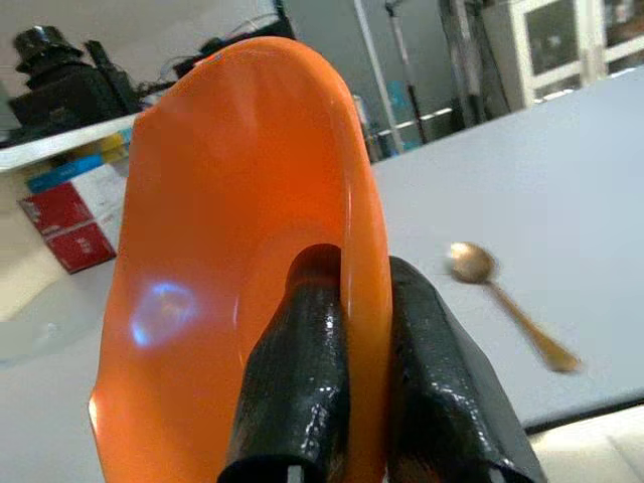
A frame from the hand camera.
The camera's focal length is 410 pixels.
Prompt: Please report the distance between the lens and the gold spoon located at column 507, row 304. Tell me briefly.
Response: 32.8cm or so.

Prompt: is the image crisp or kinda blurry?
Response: kinda blurry

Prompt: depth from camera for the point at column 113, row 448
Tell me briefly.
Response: About 17.6cm.

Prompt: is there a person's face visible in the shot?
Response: no

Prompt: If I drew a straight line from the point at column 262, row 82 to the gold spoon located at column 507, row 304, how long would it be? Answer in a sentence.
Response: My estimate is 28.8cm.

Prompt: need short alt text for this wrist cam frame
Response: Black gripper holding an orange object by its edge

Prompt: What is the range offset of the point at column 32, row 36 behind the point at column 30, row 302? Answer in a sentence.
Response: My estimate is 14.1cm.

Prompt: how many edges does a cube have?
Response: 12

